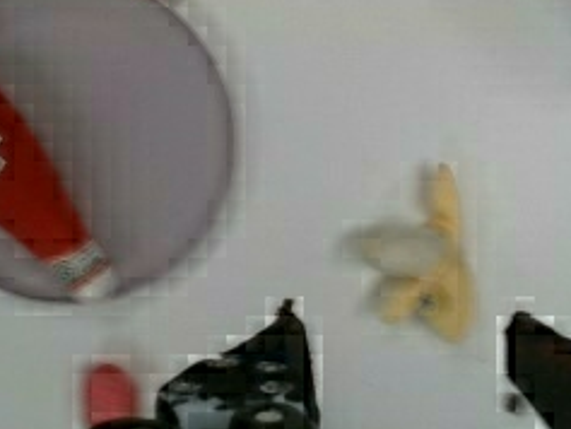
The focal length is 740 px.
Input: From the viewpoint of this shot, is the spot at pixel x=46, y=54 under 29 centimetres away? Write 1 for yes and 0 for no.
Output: 0
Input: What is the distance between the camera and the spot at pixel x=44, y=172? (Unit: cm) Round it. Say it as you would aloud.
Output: fifty-one centimetres
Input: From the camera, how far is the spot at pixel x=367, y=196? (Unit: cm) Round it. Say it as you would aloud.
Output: fifty-eight centimetres
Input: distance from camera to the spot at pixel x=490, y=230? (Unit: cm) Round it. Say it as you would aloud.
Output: fifty-nine centimetres
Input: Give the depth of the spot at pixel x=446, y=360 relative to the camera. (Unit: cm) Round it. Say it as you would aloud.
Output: fifty-eight centimetres
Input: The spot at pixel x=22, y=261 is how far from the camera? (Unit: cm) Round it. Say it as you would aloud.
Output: fifty-six centimetres
